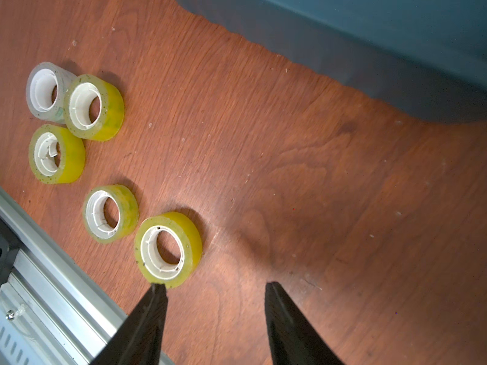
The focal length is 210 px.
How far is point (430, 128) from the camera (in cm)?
11.2
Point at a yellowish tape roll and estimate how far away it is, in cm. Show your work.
Location: (50, 134)
Edges: (28, 154), (85, 154)
Span in pixels = 85 - 28 = 57 px
Actual span ~ 5.0 cm
Distance = focal length * actual span / span in pixels = 210 * 5.0 / 57 = 18.4 cm
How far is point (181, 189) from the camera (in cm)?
15.7
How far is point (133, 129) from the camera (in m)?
0.170
